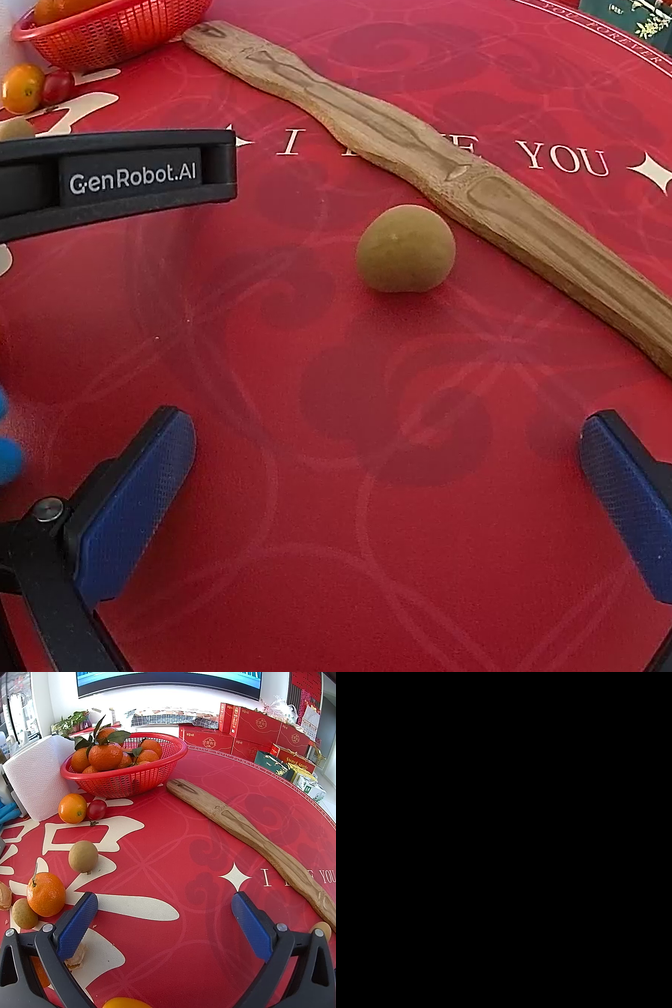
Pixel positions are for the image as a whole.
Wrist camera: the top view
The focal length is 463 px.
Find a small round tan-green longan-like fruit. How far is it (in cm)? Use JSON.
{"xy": [403, 250], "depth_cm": 12.2}
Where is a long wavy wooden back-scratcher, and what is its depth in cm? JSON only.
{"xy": [529, 224], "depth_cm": 14.4}
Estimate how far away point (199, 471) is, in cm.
10.4
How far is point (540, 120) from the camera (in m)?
0.195
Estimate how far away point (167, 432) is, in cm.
9.3
